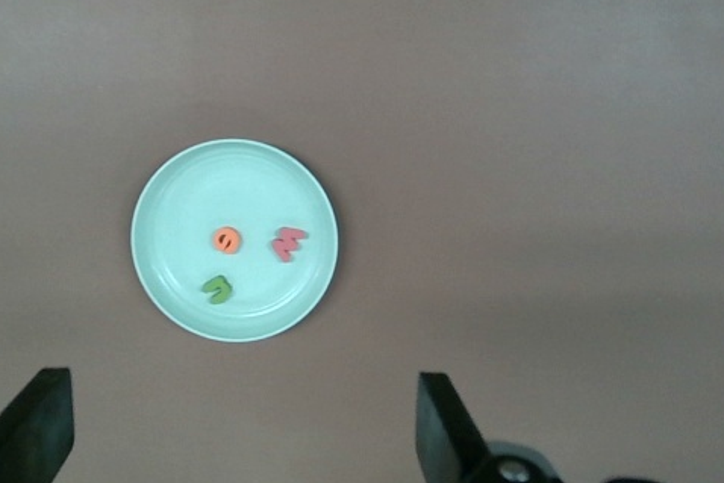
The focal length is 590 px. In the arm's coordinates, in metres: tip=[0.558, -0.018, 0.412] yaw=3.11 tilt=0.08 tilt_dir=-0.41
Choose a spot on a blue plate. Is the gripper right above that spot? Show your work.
Blue plate: pixel (243, 185)
Where the gripper would land: (304, 197)
Error right in the picture ≈ -0.059 m
Error up in the picture ≈ 0.012 m
Picture right, in the arm's axes = (cos(yaw), sin(yaw)) = (cos(3.11), sin(3.11)) = (-1.000, 0.032)
Picture up, in the arm's axes = (-sin(yaw), cos(yaw)) = (-0.032, -1.000)
Move = error right × picture right + error up × picture up = -0.059 × (-1.000, 0.032) + 0.012 × (-0.032, -1.000) = (0.059, -0.014) m
Goal = tip + move = (0.558, -0.018) + (0.059, -0.014) = (0.617, -0.032) m
Distance to move = √(0.059² + (-0.014)²) = 0.061 m
Lined up (within 0.02 m)? 0.061 ≥ 0.02, so no
